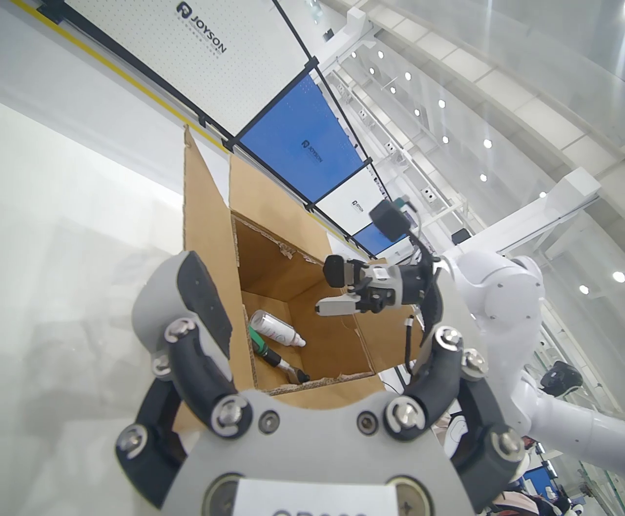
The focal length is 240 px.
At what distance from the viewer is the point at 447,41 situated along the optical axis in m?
5.126

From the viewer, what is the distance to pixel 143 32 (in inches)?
57.56

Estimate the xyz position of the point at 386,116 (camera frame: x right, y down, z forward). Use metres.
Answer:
(2.030, -4.224, 6.819)

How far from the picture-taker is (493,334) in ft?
0.938

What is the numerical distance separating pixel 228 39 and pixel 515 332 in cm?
242.5

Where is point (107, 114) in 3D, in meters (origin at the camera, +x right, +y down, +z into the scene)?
(-1.216, -0.828, 1.249)

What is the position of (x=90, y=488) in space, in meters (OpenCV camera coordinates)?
(-0.206, 0.208, 0.182)

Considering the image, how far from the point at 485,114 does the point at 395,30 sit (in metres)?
3.134

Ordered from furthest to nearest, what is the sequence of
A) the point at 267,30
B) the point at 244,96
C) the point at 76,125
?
the point at 244,96, the point at 267,30, the point at 76,125

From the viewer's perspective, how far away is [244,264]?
0.420 m

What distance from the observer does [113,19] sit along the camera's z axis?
1338 millimetres

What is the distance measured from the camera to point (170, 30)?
4.945 feet

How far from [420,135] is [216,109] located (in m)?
6.470

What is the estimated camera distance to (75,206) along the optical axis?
0.985 ft

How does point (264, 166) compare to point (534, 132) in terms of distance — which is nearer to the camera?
point (264, 166)

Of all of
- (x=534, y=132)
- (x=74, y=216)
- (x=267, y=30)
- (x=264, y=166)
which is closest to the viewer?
(x=74, y=216)

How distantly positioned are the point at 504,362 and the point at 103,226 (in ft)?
1.927

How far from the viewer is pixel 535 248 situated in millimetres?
5847

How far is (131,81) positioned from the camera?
5.114ft

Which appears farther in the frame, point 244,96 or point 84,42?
point 244,96

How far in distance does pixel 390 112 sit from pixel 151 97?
6970 mm

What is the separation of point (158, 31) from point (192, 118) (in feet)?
2.113

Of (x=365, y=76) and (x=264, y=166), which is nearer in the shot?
(x=264, y=166)
